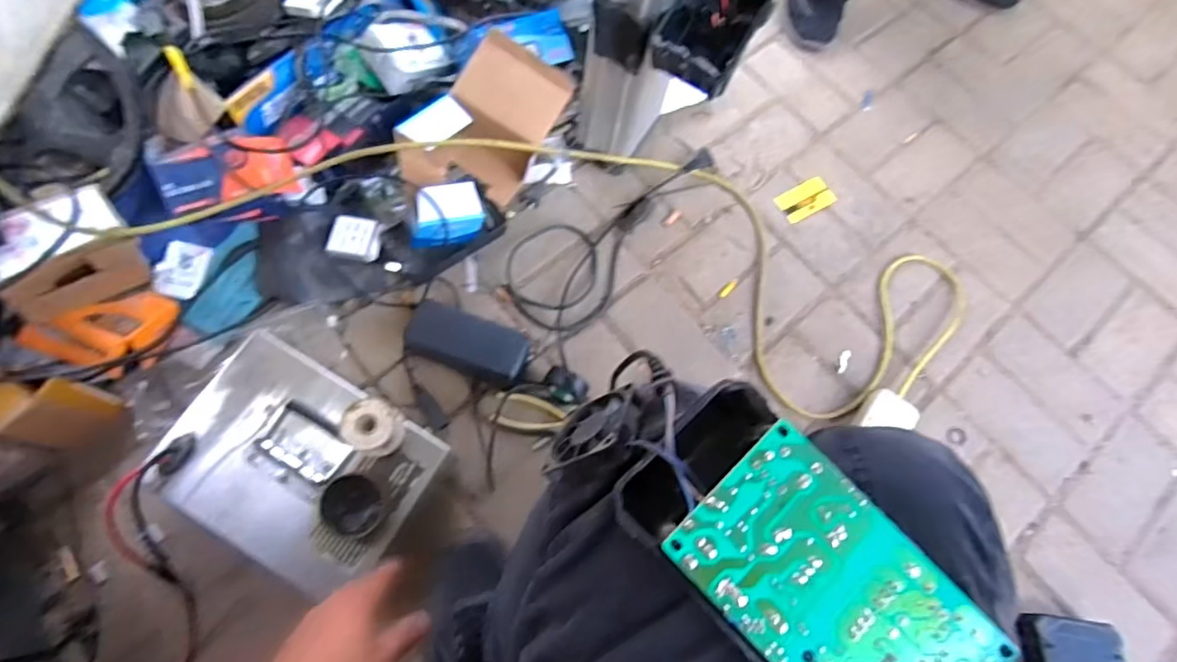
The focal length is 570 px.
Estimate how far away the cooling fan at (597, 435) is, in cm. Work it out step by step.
Edges: (544, 471), (634, 387)
Physical span ≈ 7.7 cm
Span in the image = √((634 − 544)² + (471 − 387)²) = 123 px
Distance = focal length × physical span / span in the image = 570 × 7.7 / 123 = 35.7 cm
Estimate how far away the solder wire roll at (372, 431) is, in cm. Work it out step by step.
Edges: (338, 430), (404, 429)
Physical span ≈ 7.1 cm
Span in the image = √((404 − 338)² + (430 − 429)²) = 66 px
Distance = focal length × physical span / span in the image = 570 × 7.1 / 66 = 61.3 cm
